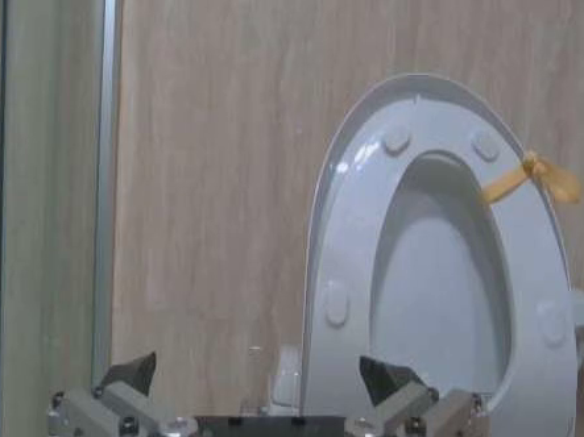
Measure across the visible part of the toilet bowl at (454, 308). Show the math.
Real span ≈ 37.3 cm
Edges: (304, 298), (571, 317)
Apparent span = sqrt((571 - 304)^2 + (317 - 298)^2) = 268 px
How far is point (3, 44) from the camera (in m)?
0.617
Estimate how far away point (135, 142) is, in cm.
100.4
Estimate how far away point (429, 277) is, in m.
0.690
